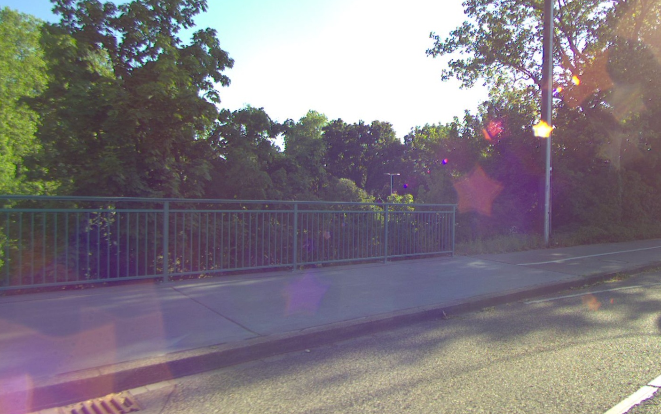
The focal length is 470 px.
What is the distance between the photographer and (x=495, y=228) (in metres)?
18.6

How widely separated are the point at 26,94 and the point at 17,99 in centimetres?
16

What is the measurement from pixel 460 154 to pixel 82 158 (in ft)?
48.0

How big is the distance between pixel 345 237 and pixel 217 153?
3.73 m

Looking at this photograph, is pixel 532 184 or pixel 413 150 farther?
pixel 413 150

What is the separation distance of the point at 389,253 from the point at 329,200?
6.43ft

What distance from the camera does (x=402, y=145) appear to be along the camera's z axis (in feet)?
200

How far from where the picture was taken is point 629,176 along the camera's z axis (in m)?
20.9

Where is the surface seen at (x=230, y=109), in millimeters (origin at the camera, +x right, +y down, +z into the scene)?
(-2443, -2321, 11664)

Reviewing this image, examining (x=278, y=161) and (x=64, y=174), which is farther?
(x=278, y=161)

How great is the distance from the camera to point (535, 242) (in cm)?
1495

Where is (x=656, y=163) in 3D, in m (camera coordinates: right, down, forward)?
(19.12, -2.47, 26.20)

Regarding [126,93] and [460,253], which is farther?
[460,253]

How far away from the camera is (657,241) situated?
702 inches

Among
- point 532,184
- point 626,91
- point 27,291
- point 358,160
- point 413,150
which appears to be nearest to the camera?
point 27,291

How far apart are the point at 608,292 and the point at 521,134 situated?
34.3 feet

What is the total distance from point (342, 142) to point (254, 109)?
54.3 m

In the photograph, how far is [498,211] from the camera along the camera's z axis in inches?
731

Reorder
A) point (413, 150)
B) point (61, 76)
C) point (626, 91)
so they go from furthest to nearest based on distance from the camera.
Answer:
point (413, 150) > point (626, 91) > point (61, 76)

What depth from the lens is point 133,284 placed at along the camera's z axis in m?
7.35

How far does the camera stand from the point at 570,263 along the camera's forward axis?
1118 cm

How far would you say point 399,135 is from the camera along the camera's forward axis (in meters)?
60.8

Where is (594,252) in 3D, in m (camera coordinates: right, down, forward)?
(7.96, 1.31, 13.57)
